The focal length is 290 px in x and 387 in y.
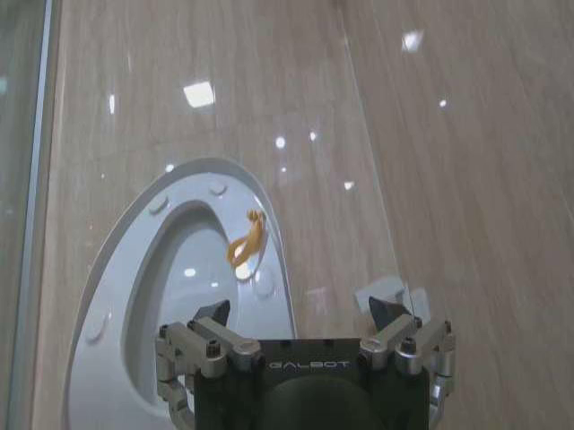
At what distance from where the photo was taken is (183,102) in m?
1.027

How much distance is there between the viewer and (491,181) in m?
0.405

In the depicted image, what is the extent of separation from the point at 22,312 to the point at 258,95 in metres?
0.886

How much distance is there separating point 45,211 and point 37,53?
47.7cm

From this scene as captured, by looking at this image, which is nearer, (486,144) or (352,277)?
(486,144)

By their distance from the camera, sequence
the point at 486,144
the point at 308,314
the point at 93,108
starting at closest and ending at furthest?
the point at 486,144 < the point at 308,314 < the point at 93,108

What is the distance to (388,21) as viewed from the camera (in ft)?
2.220

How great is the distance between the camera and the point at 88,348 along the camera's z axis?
488mm

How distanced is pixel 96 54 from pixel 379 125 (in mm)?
1071

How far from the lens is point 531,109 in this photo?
32.4 cm

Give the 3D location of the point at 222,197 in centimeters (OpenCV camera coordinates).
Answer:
(-13.6, -3.4, 60.4)

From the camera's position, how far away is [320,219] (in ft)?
2.915

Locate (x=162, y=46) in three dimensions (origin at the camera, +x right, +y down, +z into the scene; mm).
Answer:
(-475, -494, 1090)

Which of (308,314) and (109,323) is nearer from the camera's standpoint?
(109,323)

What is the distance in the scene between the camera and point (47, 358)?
2.723 ft

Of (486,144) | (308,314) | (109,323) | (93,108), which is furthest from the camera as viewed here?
(93,108)

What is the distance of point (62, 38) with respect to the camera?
112.3cm

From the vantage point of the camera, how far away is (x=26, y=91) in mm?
1037

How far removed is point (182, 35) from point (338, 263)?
2.853ft

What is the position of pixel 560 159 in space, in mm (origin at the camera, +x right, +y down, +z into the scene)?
(286, -47, 297)

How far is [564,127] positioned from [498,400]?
33.6 centimetres

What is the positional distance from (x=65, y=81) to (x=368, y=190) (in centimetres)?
115.3
